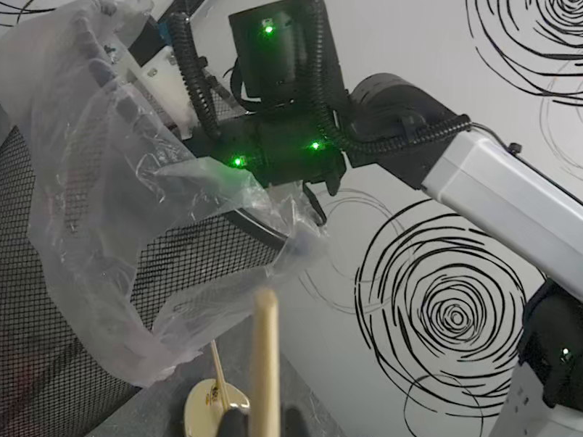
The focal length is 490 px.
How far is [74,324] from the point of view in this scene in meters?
0.29

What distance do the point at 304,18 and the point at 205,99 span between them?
86 millimetres

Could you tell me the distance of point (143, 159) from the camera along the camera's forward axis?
0.770ft

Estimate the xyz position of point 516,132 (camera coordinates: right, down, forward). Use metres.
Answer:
(0.339, -0.127, 0.755)

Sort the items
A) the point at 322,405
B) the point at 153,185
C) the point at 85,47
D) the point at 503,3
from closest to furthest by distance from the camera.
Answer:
1. the point at 153,185
2. the point at 85,47
3. the point at 503,3
4. the point at 322,405

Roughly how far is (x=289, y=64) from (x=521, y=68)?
554 millimetres

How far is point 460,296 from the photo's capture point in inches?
31.74

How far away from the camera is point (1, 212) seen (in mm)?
295

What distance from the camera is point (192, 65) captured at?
0.32 meters

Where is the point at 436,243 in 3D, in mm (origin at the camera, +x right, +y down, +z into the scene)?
(226, 30, 802)

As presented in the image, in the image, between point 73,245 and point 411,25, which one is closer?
point 73,245

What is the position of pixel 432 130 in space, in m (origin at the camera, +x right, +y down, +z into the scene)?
(0.095, -0.058, 0.335)

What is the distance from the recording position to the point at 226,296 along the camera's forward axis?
30.0cm

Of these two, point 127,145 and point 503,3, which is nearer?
point 127,145

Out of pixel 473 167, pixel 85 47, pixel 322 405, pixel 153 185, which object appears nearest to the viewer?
pixel 153 185

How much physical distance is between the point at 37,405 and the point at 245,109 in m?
0.24

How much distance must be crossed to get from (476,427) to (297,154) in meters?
0.65

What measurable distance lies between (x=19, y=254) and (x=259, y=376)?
0.859 ft

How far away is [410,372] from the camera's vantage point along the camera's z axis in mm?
840

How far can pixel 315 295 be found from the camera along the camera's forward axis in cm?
85.6

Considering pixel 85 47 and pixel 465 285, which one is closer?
pixel 85 47

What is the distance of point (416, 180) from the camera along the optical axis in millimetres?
356

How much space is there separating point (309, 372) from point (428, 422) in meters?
0.20
